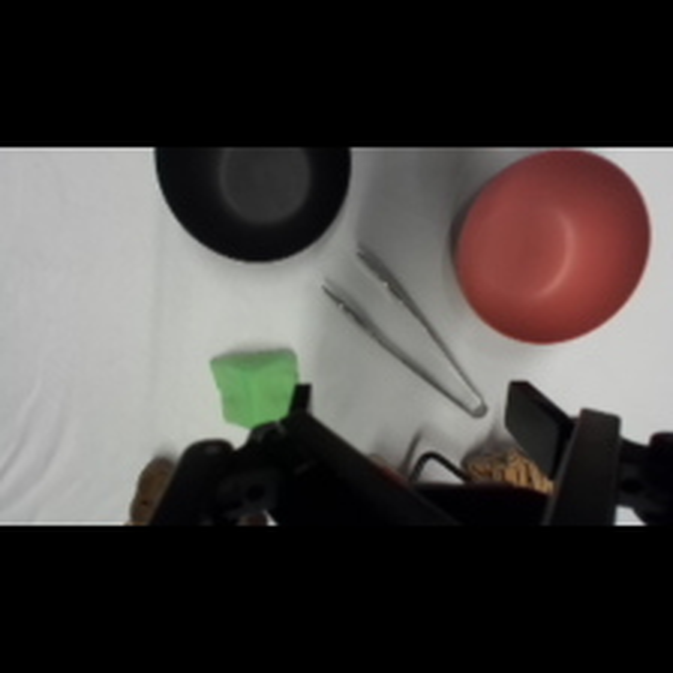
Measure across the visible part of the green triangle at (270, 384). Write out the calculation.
Physical span ~ 8.8 cm
Edge pixels: (221, 393), (298, 380)
Apparent span = sqrt((298 - 221)**2 + (393 - 380)**2) = 78 px
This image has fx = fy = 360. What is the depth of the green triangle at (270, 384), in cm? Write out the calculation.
Distance = focal length * physical span / apparent span = 360 * 8.8 / 78 = 40.6 cm
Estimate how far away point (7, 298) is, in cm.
41.4
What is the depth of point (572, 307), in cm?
38.0
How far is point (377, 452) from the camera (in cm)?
44.7
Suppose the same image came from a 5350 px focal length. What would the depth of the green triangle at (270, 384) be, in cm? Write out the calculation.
Distance = focal length * physical span / apparent span = 5350 * 8.8 / 78 = 603.6 cm
